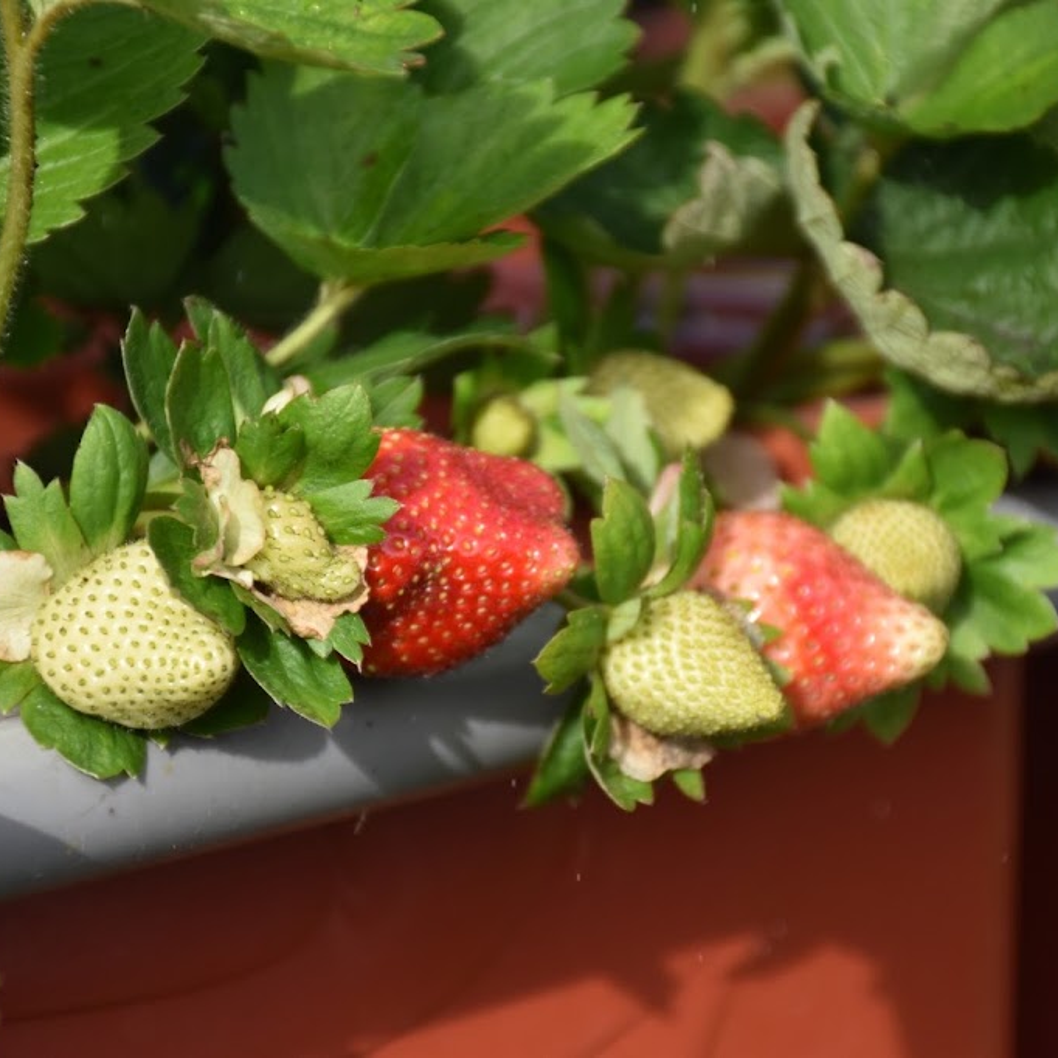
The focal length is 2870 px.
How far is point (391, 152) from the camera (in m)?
0.48
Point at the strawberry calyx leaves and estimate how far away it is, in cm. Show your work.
Position in the image: (604, 619)
Opposite edges: (601, 788), (689, 452)
Apparent size = √((689 − 601)² + (788 − 452)²) = 347 px
Physical size ≈ 5.6 cm
Distance from the camera = focal length × physical size / apparent size = 2870 × 5.6 / 347 = 46.3 cm
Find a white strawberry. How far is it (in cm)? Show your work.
Position in the image: (131, 644)
Opposite edges: (44, 601), (224, 691)
Apparent size = √((224 − 44)² + (691 − 601)²) = 201 px
Physical size ≈ 3.0 cm
Distance from the camera = focal length × physical size / apparent size = 2870 × 3.0 / 201 = 42.8 cm
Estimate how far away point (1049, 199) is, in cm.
51.8
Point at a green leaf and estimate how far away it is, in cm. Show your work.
Position in the image: (407, 166)
Opposite edges: (235, 182), (625, 143)
Apparent size = √((625 − 235)² + (182 − 143)²) = 392 px
Physical size ≈ 6.6 cm
Distance from the camera = focal length × physical size / apparent size = 2870 × 6.6 / 392 = 48.3 cm
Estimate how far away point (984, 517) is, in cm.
51.5
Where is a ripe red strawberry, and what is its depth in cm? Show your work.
Position in the image: (819, 610)
Opposite edges: (714, 528), (911, 680)
Apparent size = √((911 − 714)² + (680 − 528)²) = 249 px
Physical size ≈ 4.2 cm
Distance from the camera = focal length × physical size / apparent size = 2870 × 4.2 / 249 = 48.4 cm
